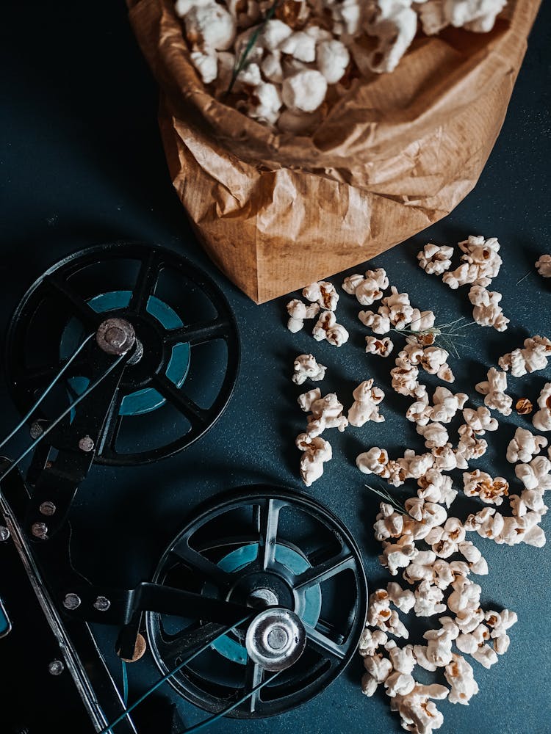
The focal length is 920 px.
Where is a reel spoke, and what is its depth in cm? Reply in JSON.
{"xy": [268, 531], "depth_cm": 49.4}
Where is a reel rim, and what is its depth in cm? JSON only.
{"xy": [354, 627], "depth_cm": 50.3}
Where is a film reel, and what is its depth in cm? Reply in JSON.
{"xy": [272, 581], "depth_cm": 49.4}
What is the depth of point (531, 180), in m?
0.526
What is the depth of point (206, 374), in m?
0.530
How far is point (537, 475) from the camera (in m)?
0.528
